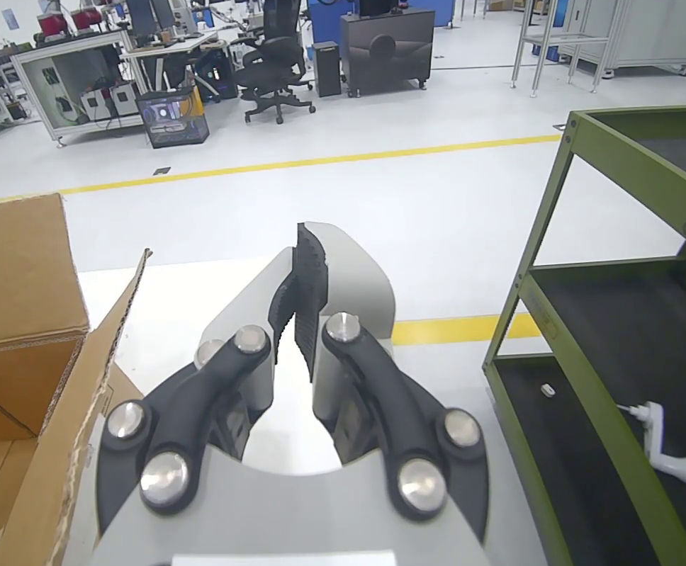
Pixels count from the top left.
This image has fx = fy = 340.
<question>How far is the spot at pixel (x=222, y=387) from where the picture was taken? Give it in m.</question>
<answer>0.08 m</answer>
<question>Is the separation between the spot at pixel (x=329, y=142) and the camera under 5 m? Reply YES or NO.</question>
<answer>YES</answer>
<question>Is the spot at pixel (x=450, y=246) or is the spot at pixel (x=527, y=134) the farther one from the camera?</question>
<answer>The spot at pixel (x=527, y=134)</answer>
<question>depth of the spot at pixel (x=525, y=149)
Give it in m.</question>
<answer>2.12 m</answer>
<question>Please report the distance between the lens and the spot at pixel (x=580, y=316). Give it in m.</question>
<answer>0.69 m</answer>
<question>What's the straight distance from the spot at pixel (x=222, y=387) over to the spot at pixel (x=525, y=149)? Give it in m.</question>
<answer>2.49 m</answer>
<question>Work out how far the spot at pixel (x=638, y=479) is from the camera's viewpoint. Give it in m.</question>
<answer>0.47 m</answer>
